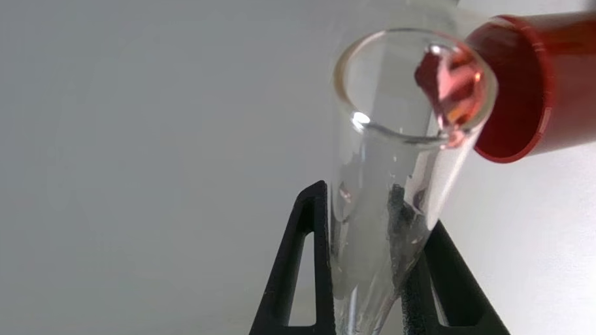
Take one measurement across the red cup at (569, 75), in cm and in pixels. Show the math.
Real size ~ 7.3 cm
Edge pixels: (565, 14), (574, 145)
Apparent size = sqrt((574 - 565)**2 + (145 - 14)**2) = 131 px
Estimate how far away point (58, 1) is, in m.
0.297
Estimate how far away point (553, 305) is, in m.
0.362
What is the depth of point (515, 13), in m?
0.332
